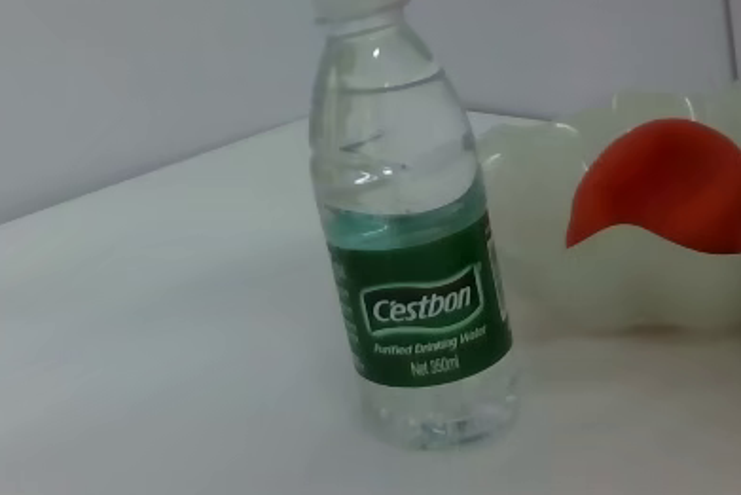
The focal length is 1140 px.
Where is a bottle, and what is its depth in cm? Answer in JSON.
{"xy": [397, 181], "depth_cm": 38.5}
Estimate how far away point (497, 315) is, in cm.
40.8
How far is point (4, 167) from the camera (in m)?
0.90
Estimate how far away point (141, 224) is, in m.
0.80
